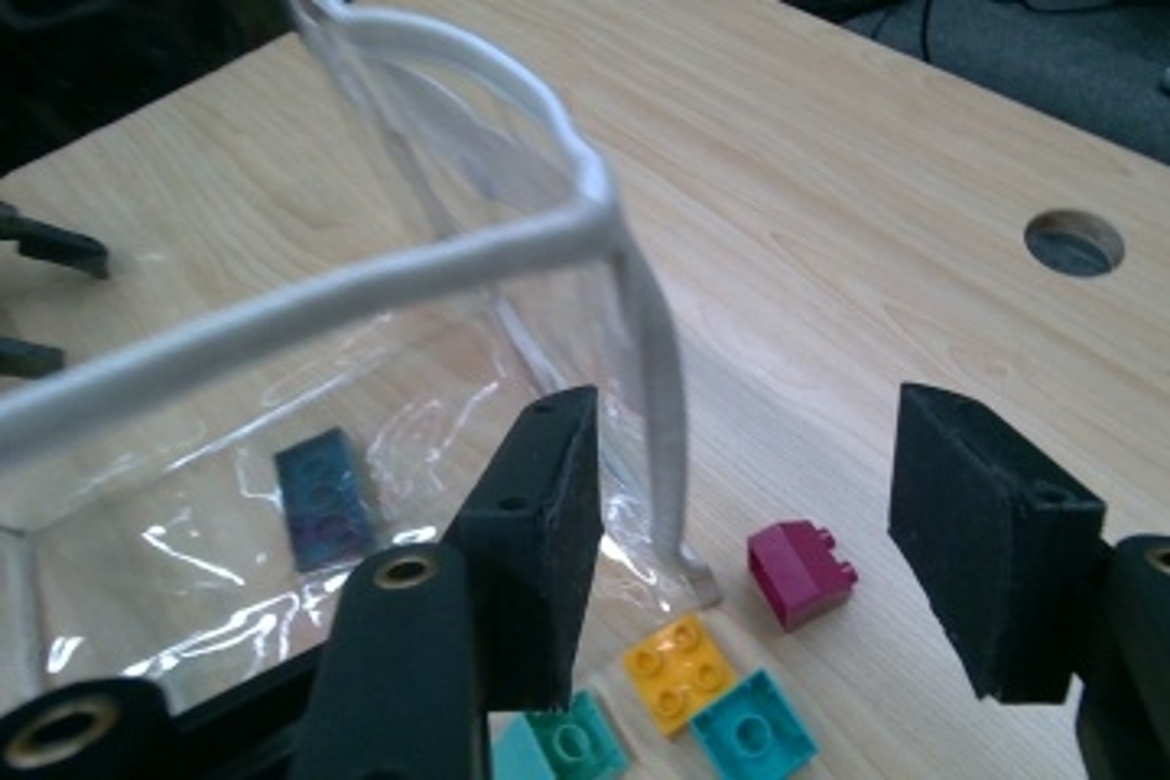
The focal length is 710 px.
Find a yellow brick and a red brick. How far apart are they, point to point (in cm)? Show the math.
Yellow brick: at (680, 664), depth ≈ 25.0 cm
Red brick: at (801, 570), depth ≈ 25.4 cm
Difference across the image ≈ 5.4 cm
Depth difference = 25.4 - 25.0 = 0.4 cm
Distance = sqrt(difference across the image^2 + depth difference^2) = sqrt(5.4^2 + 0.4^2) = 5.4 cm
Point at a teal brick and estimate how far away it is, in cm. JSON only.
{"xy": [752, 729], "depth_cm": 23.8}
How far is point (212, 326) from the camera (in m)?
0.101
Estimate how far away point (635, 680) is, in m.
0.249
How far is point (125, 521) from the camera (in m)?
0.319
